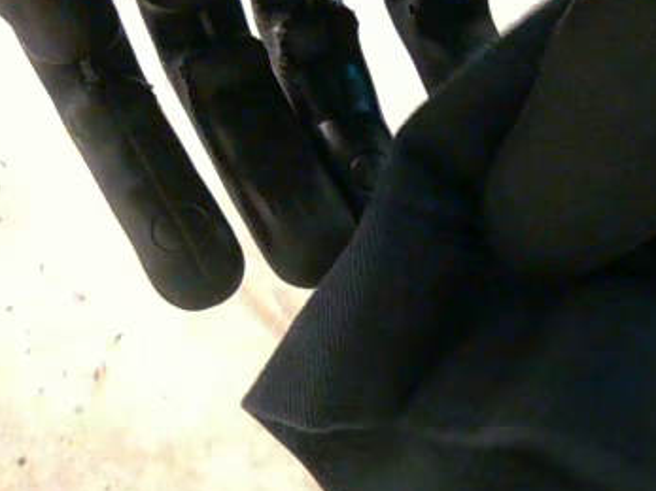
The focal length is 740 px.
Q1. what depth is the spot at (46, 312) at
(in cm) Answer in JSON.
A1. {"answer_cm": 78.2}

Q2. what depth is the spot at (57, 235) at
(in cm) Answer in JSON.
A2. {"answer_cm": 82.1}

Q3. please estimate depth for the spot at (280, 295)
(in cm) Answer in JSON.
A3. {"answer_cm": 78.6}

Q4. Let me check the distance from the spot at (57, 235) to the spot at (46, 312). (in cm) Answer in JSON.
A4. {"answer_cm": 8.9}

